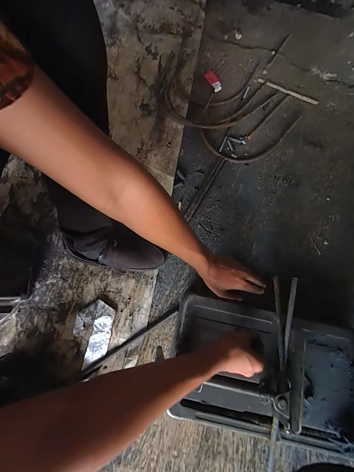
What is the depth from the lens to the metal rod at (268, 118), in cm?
70.0
